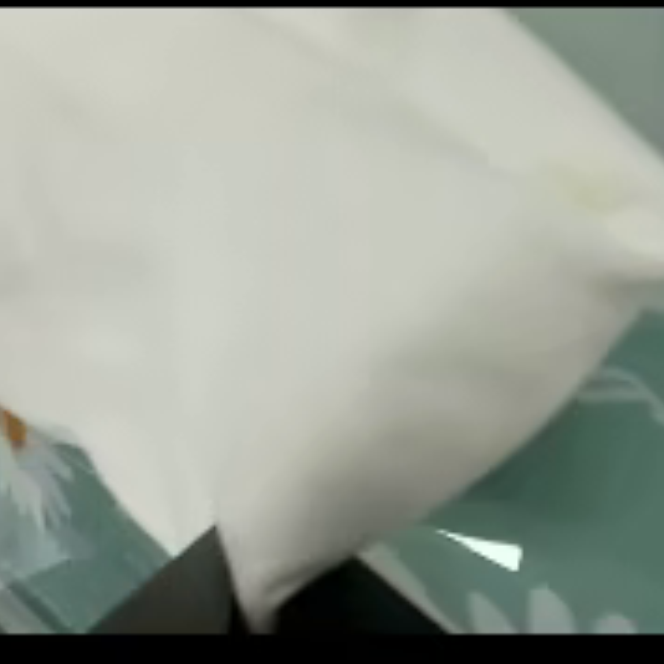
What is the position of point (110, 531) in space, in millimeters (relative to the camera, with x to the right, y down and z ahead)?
(-105, 94, 394)

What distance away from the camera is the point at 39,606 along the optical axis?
1.617 ft

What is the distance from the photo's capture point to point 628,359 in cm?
17.6

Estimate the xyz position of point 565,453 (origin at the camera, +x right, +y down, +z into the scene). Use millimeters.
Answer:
(53, 28, 200)

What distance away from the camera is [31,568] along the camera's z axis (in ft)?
1.591

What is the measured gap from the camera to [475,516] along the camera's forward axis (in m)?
0.226

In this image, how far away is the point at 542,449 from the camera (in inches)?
8.05

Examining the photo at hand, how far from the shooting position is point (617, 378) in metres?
0.179

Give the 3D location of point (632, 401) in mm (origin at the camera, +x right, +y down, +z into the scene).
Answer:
(62, 15, 184)

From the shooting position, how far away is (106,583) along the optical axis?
1.364 ft

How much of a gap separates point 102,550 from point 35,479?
0.208 ft

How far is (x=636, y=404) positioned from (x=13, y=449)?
1.180ft

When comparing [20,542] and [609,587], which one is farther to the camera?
[20,542]

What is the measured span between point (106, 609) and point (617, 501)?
0.310 meters

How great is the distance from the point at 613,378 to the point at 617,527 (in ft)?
0.128

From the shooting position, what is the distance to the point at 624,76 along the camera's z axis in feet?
0.540

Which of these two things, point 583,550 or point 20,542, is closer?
point 583,550

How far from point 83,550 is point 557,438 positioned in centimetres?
29.7

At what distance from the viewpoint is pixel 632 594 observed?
199mm
